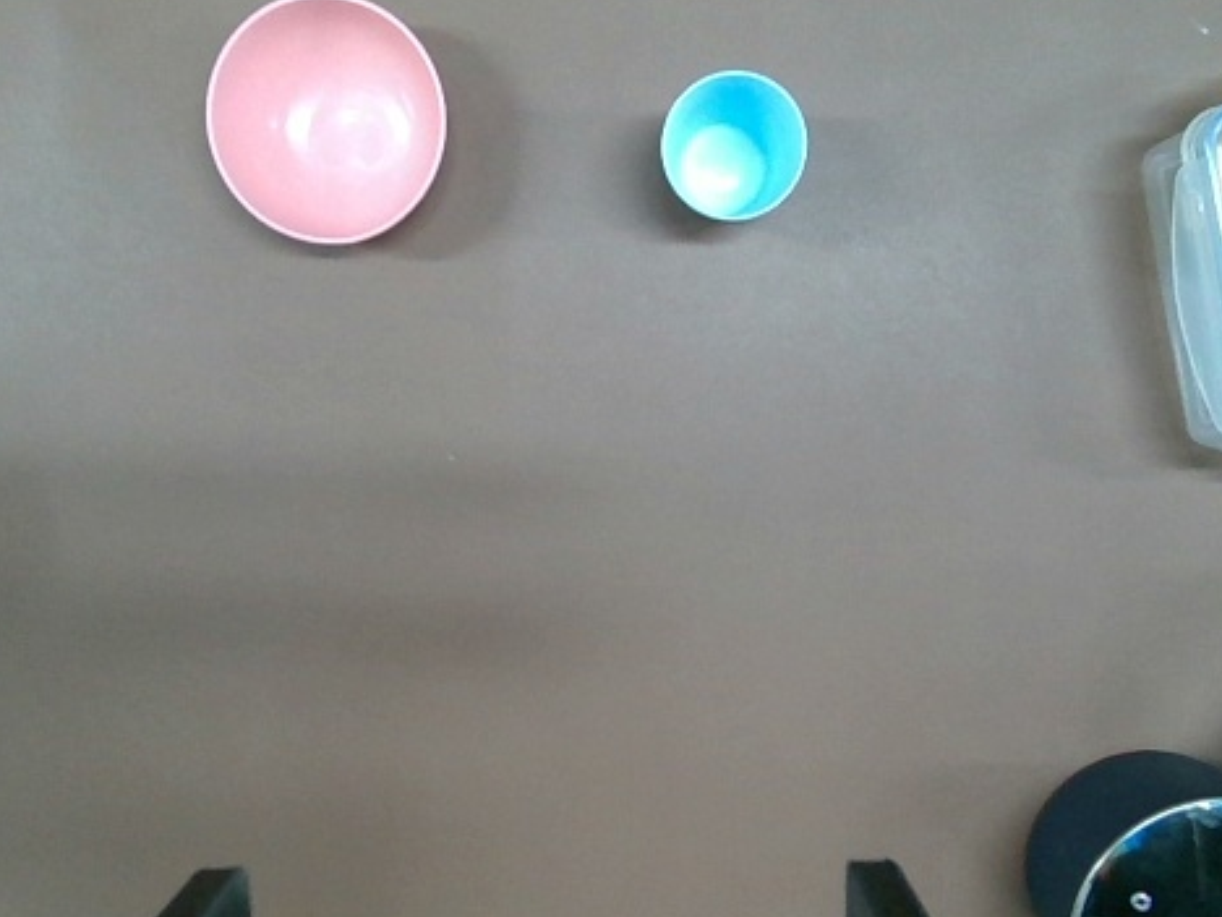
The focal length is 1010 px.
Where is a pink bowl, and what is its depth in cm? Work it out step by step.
Position in the image: (327, 100)
Edge pixels: (207, 118), (445, 118)
Span in pixels = 445 − 207 = 238 px
True span ≈ 13.4 cm
Depth = focal length × true span ÷ span in pixels = 1010 × 13.4 ÷ 238 = 56.9 cm
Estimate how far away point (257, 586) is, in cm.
65.9
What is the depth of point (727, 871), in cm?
68.5
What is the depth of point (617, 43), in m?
0.60
